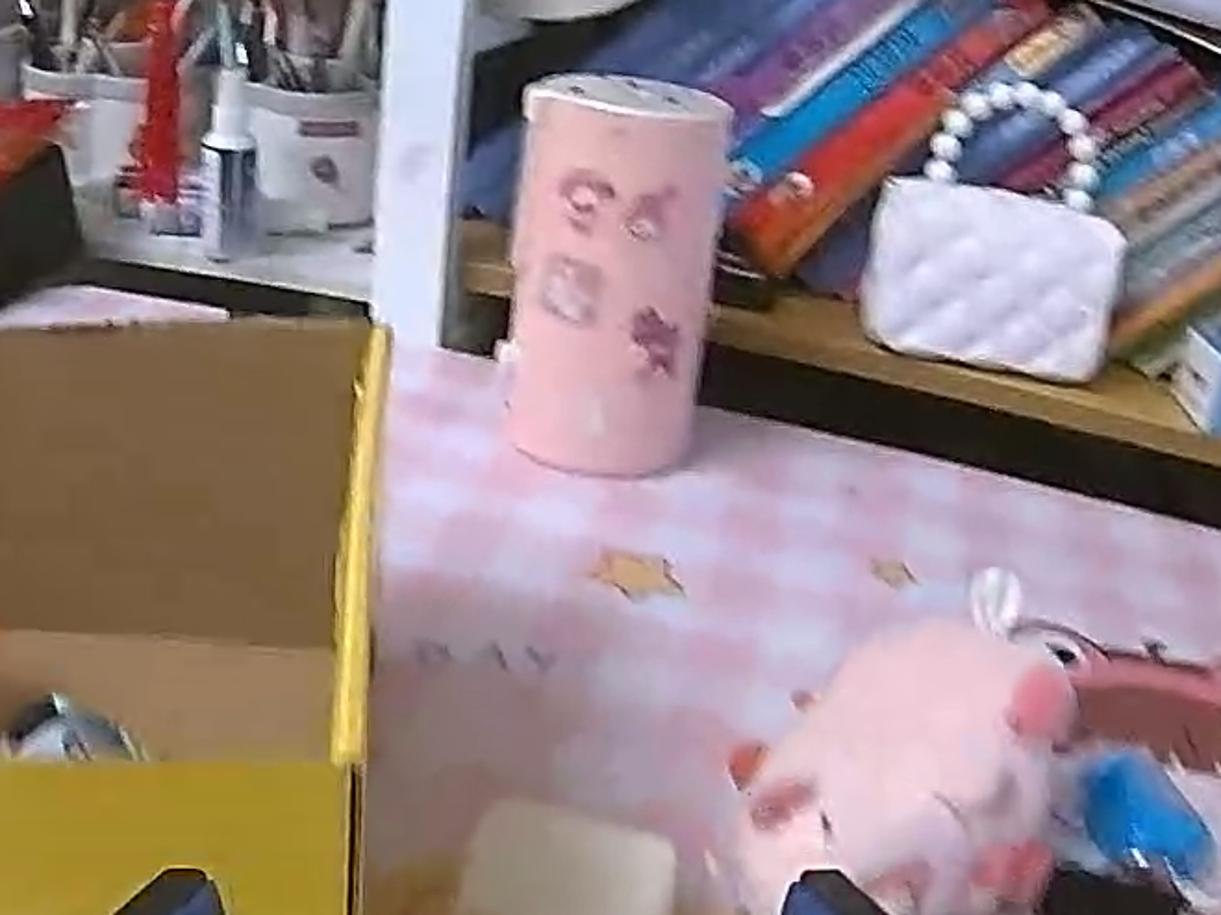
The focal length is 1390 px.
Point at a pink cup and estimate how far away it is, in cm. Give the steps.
Location: (621, 162)
Opposite edges: (516, 265), (711, 287)
Span in the image = √((711 - 516)² + (287 - 265)²) = 196 px
True span ≈ 8.2 cm
Distance = focal length · true span / span in the image = 1390 · 8.2 / 196 = 58.2 cm
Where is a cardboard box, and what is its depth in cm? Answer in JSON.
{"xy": [149, 504], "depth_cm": 43.2}
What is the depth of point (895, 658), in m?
0.370
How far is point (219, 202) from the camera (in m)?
0.789
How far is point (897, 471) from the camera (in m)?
0.638
